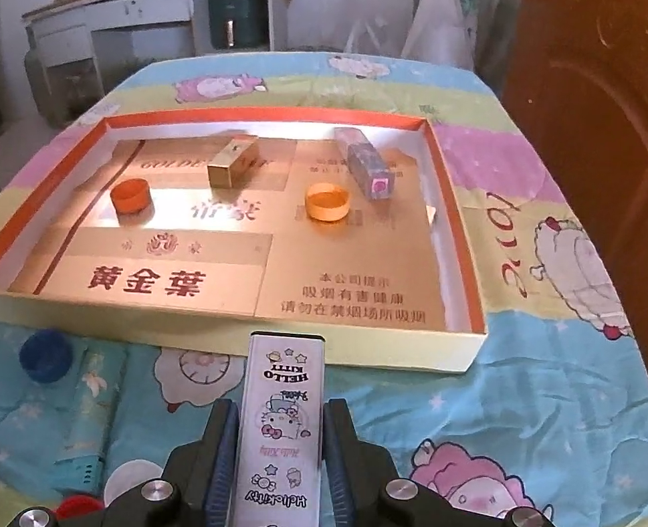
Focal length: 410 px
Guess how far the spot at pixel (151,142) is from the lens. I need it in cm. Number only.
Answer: 35.6
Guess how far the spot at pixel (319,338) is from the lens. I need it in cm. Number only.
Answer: 13.4
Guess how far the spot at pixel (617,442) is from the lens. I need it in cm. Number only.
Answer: 16.4
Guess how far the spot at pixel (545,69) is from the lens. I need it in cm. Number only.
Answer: 74.6
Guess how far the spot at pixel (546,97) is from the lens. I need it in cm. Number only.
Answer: 75.6
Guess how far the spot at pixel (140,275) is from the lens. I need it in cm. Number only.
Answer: 23.2
